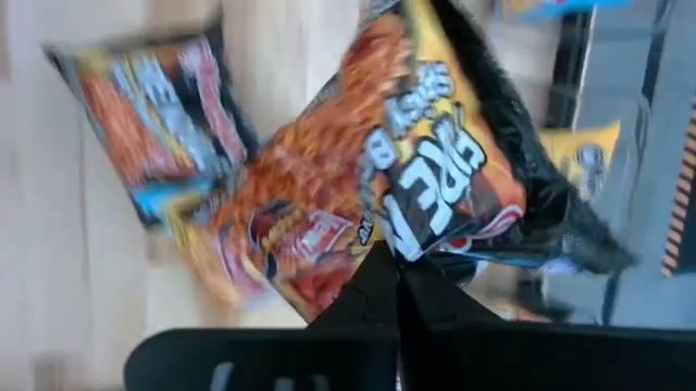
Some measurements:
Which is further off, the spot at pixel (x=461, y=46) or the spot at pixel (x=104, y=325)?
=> the spot at pixel (x=104, y=325)
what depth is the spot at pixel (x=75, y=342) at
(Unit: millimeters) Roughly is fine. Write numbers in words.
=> two hundred ninety-seven millimetres
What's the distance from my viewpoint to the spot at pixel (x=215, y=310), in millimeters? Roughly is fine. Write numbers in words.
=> three hundred twenty-seven millimetres
